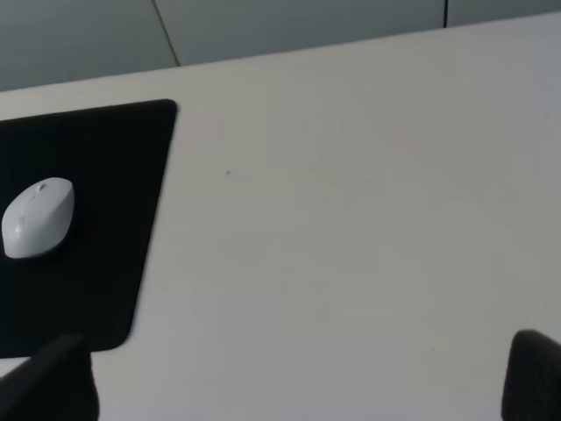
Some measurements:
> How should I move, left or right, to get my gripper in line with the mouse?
Left.
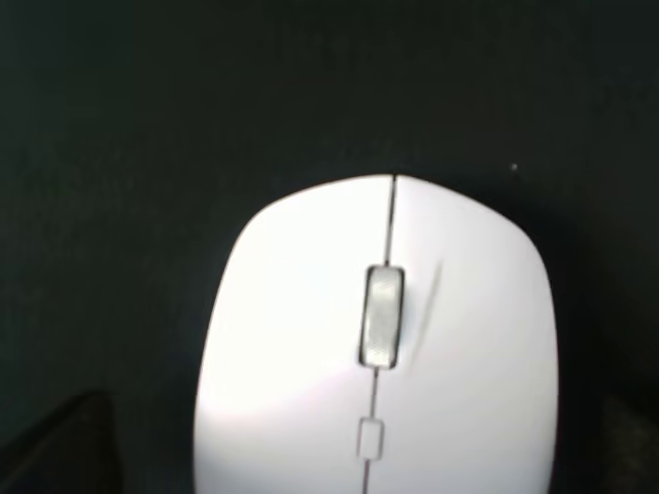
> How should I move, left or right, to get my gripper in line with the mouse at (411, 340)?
Right.
